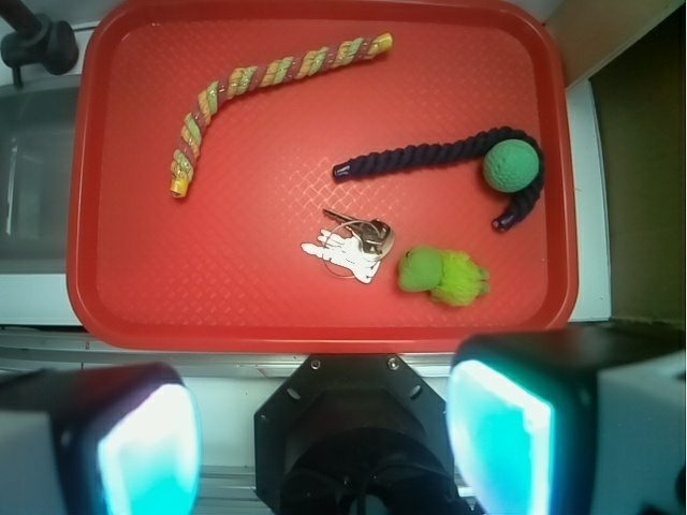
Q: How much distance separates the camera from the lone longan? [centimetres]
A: not in the image
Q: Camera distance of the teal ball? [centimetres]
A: 25.3 cm
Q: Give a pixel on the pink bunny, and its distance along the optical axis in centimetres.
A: not visible
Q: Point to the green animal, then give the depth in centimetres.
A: (442, 276), 25.7 cm
